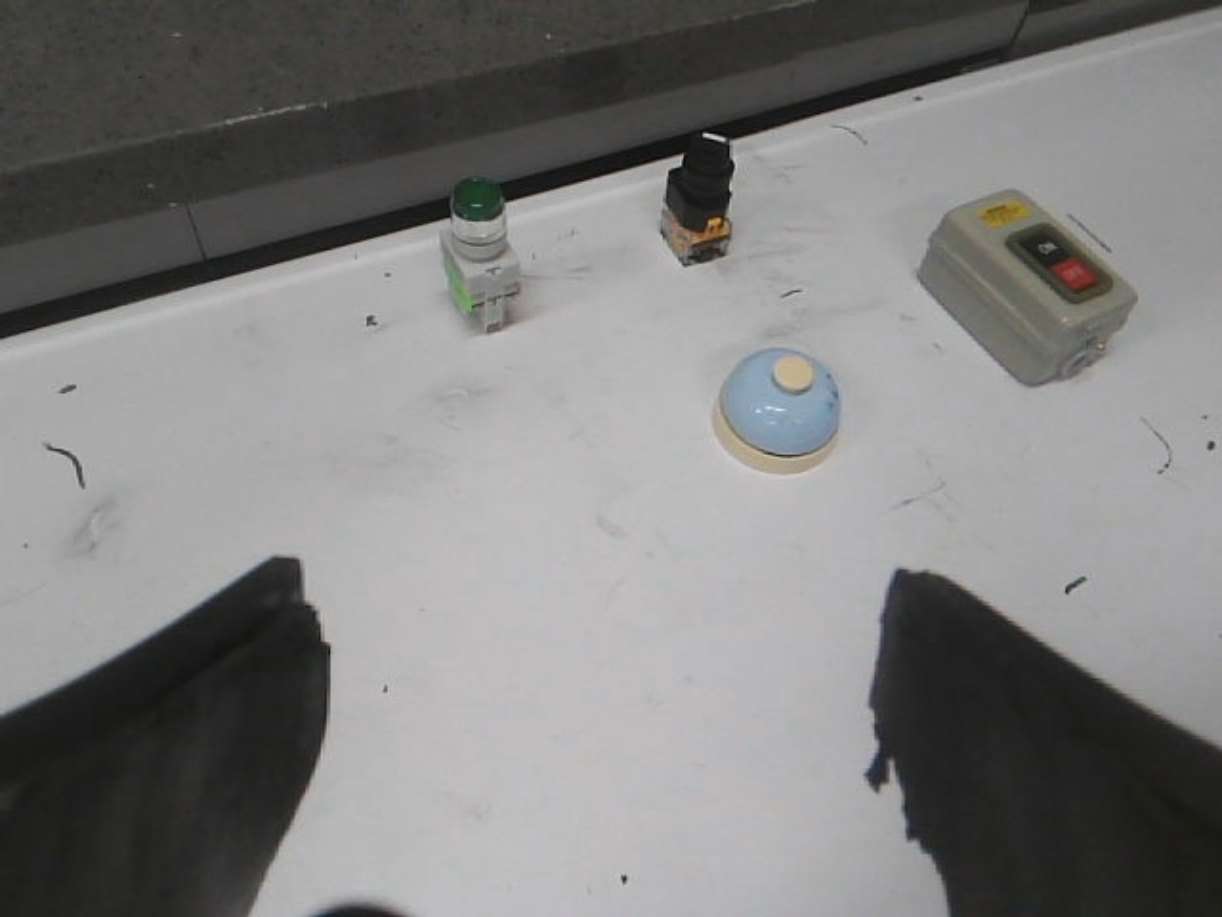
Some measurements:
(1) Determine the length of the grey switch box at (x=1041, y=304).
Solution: Around 10.9 cm.
